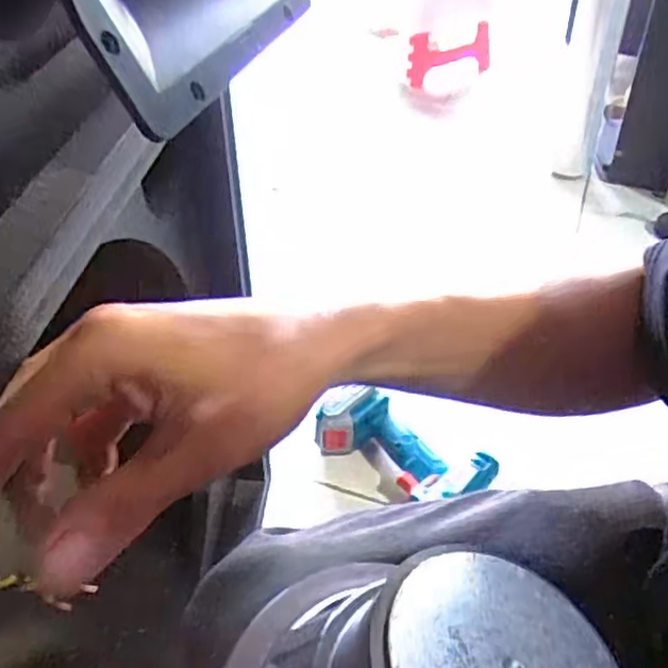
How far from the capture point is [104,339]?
0.222 m

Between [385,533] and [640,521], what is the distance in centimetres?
13.1

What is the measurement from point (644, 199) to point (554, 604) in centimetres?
113.8

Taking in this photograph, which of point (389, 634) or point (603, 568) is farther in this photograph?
point (603, 568)

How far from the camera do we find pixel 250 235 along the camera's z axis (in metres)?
2.015

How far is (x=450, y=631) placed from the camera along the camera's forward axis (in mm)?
228

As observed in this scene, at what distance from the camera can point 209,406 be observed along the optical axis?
220 millimetres

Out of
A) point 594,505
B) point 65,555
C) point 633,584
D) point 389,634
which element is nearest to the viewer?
point 65,555

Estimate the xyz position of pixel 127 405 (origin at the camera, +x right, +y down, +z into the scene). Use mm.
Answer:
(-67, 23, 227)

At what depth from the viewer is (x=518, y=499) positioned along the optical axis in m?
0.368

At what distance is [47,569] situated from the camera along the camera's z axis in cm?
19.5

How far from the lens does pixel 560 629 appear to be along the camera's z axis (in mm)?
243

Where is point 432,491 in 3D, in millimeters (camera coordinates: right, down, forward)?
(108, 172, 743)

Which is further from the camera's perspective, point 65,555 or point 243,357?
point 243,357

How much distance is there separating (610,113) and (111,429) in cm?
141.8

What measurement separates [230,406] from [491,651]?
11.8cm

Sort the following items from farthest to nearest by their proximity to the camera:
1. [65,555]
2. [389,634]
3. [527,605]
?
[527,605], [389,634], [65,555]

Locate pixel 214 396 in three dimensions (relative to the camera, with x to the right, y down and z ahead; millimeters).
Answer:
(-38, 20, 221)

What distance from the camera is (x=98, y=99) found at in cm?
25.9

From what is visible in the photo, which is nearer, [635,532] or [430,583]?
[430,583]

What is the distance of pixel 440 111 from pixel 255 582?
1.507m

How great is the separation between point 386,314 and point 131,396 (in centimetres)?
9.9

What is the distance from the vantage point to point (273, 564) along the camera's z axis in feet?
1.047
